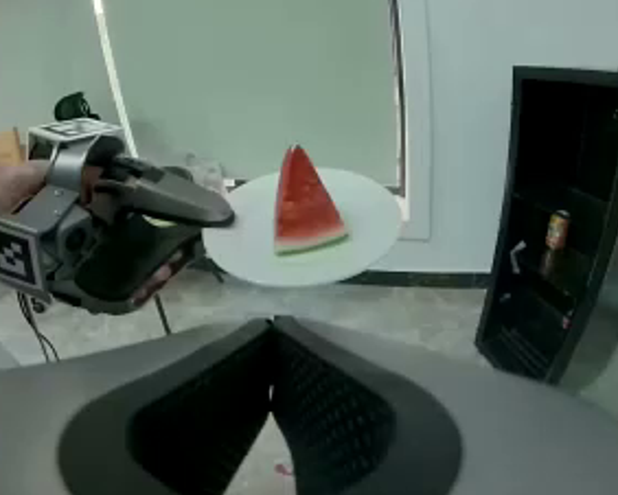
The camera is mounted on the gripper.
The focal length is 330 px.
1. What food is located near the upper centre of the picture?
It is a slice of watermelon.
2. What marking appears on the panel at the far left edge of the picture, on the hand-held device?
A black-and-white square marker pattern.
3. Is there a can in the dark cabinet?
Yes, there is a can in the dark cabinet.
4. I'm trying to figure out how much farther back the surface at <505, 237> is than the plate seen at <353, 242>. Any idea, in millimetres? Use a full sentence.
The depth of the surface at <505, 237> exceeds that of the plate seen at <353, 242> by 794 millimetres.
